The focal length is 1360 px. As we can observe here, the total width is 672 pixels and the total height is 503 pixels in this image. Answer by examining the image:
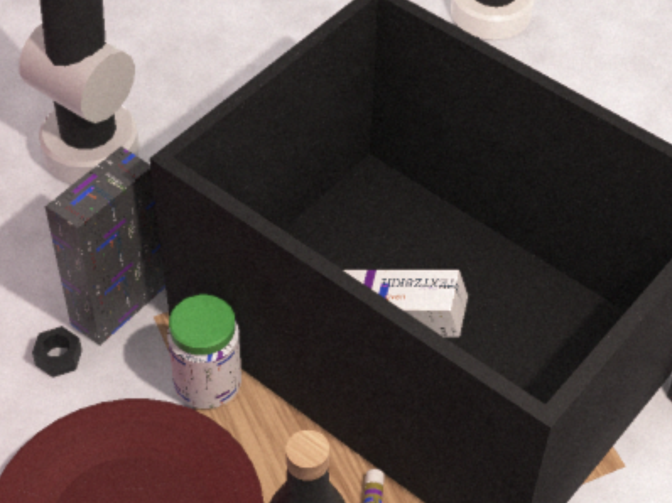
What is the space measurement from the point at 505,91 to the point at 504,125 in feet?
0.14

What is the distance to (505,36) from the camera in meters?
1.55

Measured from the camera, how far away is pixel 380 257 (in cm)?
134.5

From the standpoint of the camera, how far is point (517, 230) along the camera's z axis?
4.408 feet

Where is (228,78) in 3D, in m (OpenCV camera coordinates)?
(-0.119, -0.192, 1.507)

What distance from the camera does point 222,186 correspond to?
48.07 inches

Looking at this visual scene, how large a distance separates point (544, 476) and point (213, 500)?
295mm

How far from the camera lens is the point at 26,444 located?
1.19 m

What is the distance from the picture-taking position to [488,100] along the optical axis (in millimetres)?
1252

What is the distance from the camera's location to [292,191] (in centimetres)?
133.7

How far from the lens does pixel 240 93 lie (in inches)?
46.40

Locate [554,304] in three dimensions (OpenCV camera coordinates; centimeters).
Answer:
(21.1, 5.1, 131.2)

